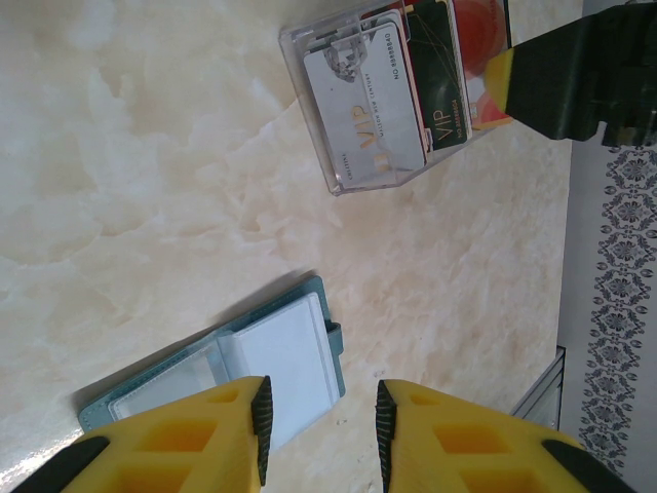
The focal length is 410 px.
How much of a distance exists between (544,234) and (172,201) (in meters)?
0.523

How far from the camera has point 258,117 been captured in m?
0.233

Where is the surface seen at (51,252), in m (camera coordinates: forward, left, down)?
(0.176, 0.119, 0.001)

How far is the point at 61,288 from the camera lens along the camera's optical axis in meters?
0.181

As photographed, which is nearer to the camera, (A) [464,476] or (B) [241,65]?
(A) [464,476]

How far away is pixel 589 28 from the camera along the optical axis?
0.196 m

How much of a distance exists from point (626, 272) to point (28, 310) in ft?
2.380

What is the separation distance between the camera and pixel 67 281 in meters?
0.182

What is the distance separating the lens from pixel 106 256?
19.1cm

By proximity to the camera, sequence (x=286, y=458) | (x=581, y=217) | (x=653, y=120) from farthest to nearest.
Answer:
(x=581, y=217)
(x=286, y=458)
(x=653, y=120)

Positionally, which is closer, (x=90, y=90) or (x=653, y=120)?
(x=90, y=90)

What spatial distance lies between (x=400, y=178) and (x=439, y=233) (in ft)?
0.464

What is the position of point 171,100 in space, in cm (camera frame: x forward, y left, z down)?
(20.0, 7.5, -7.4)

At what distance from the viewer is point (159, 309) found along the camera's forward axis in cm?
21.3

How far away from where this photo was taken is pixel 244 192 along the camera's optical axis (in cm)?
23.6

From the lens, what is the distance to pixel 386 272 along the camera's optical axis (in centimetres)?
33.6

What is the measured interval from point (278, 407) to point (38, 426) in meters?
0.131
